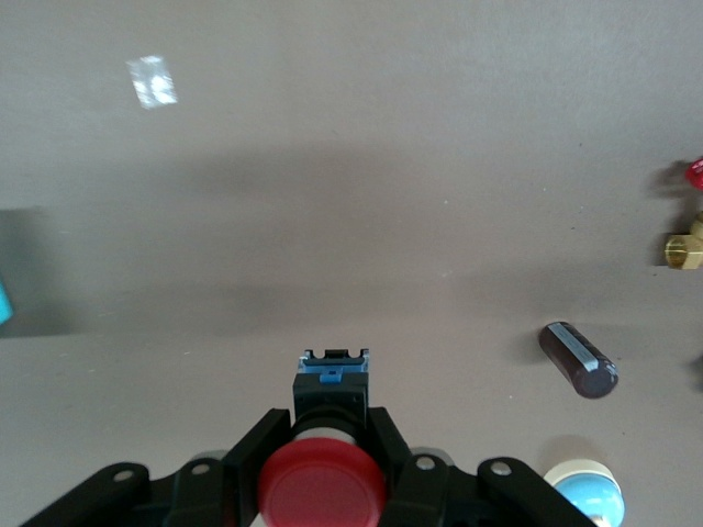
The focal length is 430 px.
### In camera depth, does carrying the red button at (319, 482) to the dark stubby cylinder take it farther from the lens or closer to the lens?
Farther

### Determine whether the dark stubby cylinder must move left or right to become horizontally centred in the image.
Left

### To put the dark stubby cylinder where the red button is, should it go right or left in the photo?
Left

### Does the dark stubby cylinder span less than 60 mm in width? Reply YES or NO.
YES

